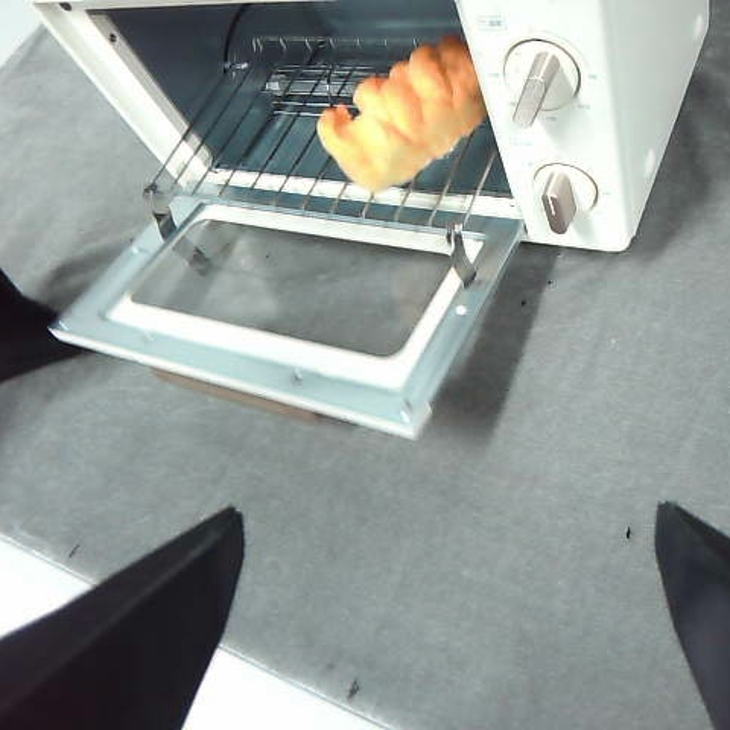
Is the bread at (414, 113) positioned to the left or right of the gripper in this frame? To line up with the bread at (414, 113), the gripper must shift left.
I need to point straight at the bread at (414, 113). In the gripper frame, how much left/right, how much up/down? The sideways and vertical offset from the gripper's axis to the bread at (414, 113) is 19 millimeters left and 63 millimeters up.
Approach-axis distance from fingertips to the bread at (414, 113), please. The approach depth from the fingertips to the bread at (414, 113) is about 303 millimeters.
